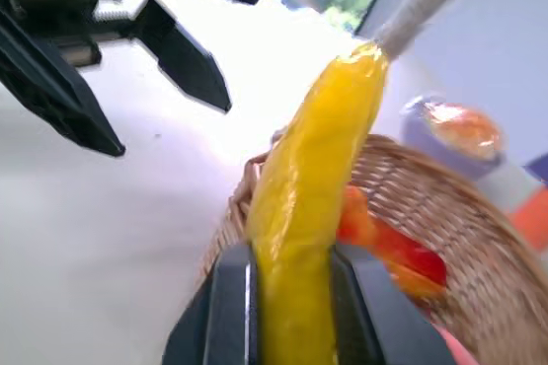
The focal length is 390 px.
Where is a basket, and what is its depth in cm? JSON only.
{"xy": [501, 307], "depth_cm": 23.9}
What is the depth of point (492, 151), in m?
0.449
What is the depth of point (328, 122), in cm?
10.1
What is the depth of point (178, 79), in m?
0.242
